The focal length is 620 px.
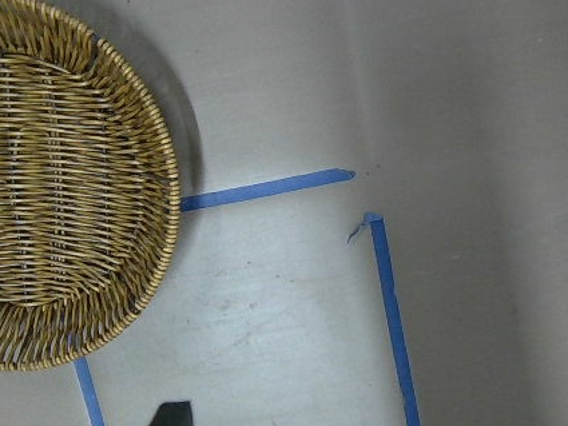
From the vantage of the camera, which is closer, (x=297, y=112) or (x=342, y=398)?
(x=297, y=112)

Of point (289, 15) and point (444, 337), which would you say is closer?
point (289, 15)

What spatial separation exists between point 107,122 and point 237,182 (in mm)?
97

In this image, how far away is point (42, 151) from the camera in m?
0.439

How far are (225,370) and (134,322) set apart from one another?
7.6cm

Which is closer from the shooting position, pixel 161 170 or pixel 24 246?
pixel 161 170

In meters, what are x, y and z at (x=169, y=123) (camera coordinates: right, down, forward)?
(-0.079, -0.062, 0.432)

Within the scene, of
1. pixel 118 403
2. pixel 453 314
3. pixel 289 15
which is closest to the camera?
pixel 289 15

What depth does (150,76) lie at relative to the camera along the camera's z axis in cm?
42.8

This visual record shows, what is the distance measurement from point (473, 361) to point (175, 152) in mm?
261

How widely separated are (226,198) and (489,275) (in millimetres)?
194

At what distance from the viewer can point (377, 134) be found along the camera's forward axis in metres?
0.420

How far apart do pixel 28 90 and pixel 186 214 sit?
135 mm

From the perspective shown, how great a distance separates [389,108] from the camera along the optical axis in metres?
0.416

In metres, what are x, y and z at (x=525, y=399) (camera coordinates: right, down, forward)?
(0.178, 0.138, 0.446)

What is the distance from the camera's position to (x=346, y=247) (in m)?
0.437

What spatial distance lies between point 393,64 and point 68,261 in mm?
268

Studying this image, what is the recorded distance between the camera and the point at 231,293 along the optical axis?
17.76 inches

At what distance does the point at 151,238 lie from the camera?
0.431 m

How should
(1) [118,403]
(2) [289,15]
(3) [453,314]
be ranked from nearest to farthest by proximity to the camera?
1. (2) [289,15]
2. (3) [453,314]
3. (1) [118,403]

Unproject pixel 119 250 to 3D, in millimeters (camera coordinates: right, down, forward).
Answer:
(-117, 27, 447)

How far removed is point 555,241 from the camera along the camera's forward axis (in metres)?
0.422

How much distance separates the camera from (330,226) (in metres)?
0.435
